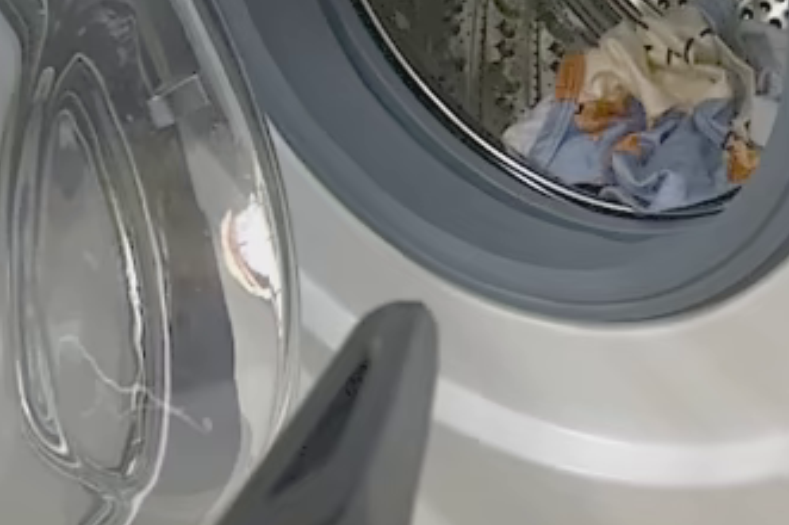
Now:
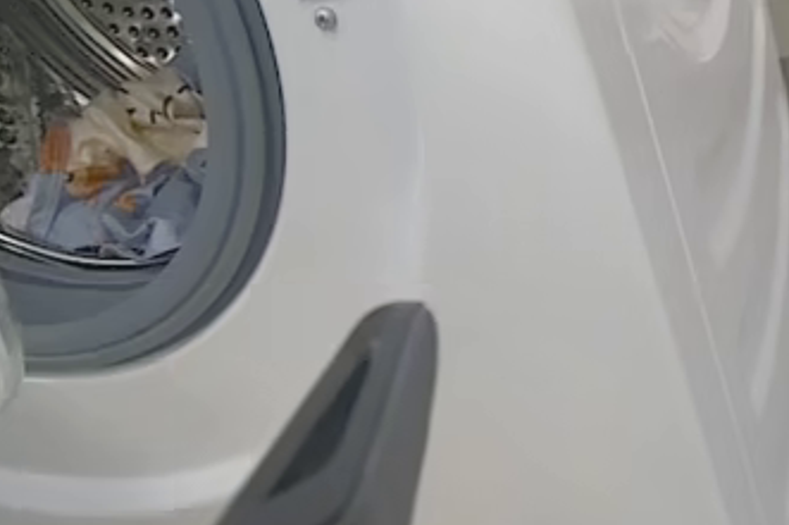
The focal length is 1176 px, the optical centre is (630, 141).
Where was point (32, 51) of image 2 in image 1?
out of view
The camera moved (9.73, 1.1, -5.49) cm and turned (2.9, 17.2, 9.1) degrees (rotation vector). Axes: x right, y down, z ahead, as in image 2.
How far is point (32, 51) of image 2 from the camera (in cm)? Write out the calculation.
Same point in image 1: out of view, so can't triangulate
Estimated depth: about 79.5 cm
